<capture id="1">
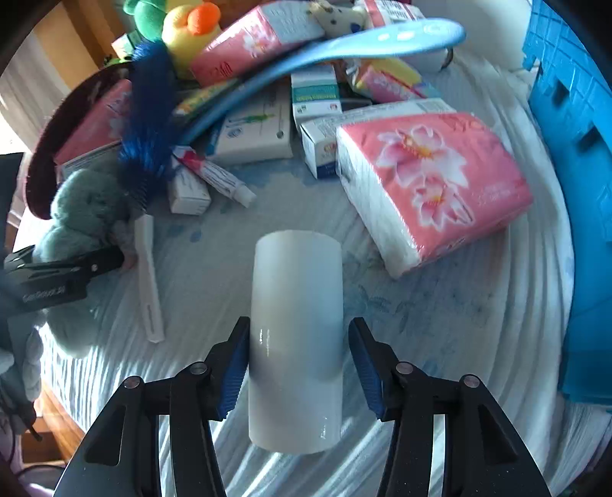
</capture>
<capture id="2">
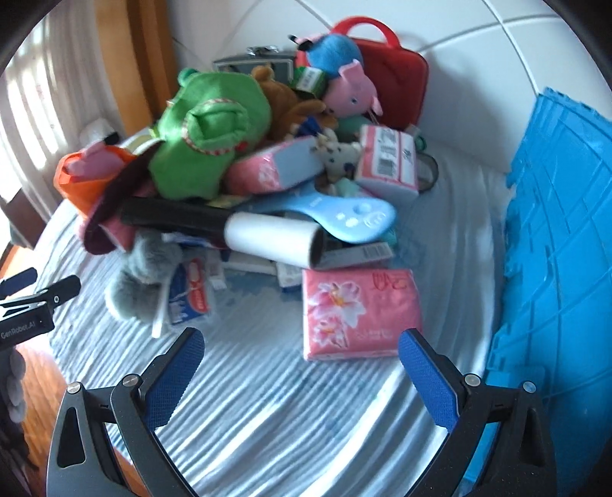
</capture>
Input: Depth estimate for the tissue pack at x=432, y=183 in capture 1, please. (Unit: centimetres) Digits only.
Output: 9.2
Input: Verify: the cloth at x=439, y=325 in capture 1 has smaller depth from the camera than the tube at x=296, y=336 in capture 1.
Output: no
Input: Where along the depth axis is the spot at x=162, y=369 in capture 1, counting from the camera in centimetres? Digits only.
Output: 12.5
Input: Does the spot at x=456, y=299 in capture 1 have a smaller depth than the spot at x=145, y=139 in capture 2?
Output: yes
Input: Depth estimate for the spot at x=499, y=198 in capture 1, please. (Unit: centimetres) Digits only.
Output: 8.7
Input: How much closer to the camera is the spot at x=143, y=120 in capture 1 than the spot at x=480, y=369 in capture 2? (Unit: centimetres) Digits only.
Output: 4.7
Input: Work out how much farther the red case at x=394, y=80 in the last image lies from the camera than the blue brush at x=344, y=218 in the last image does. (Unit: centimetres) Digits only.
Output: 14.1
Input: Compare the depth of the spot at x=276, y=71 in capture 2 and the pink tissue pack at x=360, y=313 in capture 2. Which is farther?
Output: spot at x=276, y=71 in capture 2
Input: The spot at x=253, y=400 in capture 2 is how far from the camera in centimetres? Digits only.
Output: 19.7
